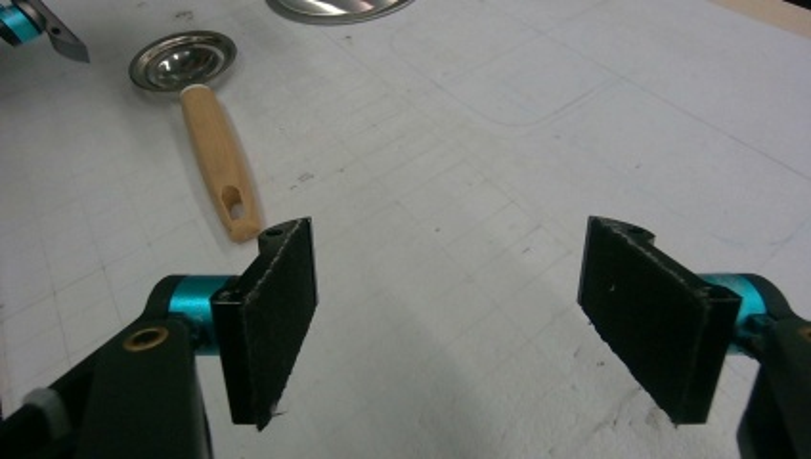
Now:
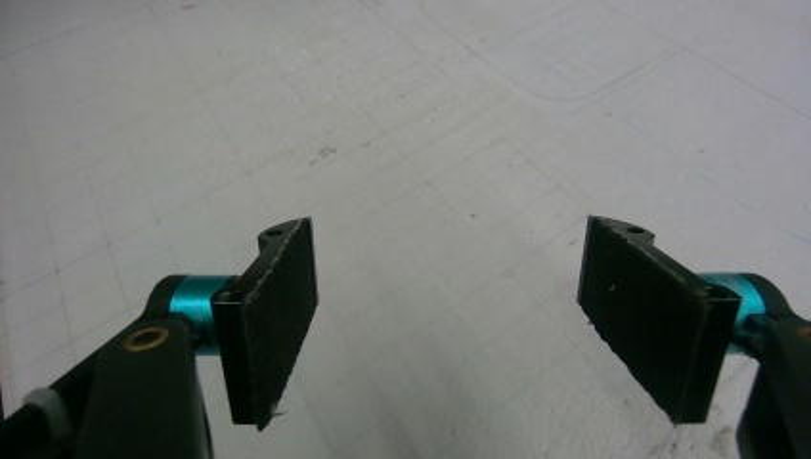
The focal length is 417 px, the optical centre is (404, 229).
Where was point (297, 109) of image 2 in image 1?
[278, 140]
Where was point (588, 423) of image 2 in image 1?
[540, 407]
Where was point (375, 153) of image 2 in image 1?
[349, 178]
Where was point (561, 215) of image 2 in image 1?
[516, 226]
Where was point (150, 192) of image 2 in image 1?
[142, 218]
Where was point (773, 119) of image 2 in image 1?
[698, 137]
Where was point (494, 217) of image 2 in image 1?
[456, 230]
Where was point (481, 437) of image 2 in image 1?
[446, 423]
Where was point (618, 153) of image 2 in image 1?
[566, 171]
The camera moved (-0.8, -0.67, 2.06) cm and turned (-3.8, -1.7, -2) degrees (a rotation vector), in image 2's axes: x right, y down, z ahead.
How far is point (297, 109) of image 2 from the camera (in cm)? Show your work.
Same point in image 1: (278, 140)
Lens distortion: small
With the camera's turn undone = (278, 140) rotated by (3.8, 1.7, 2) degrees = (293, 107)
Shift in x = 293 - 297 = -4 px, too small to triangulate
Depth: about 23.4 cm
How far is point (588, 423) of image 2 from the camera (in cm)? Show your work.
Same point in image 1: (540, 407)
Lens distortion: small
With the camera's turn undone = (540, 407) rotated by (3.8, 1.7, 2) degrees = (544, 381)
Shift in x = 544 - 588 = -44 px
Pixels from centre = 544 - 404 = 140 px
Depth = (focal length * move right - pixels from centre * move ahead) / shift = (417 * (-0.8) - 140 * 2.06) / (-44) = (-333.6 - 288.4) / (-44) = -622 / (-44) = 14.1 cm
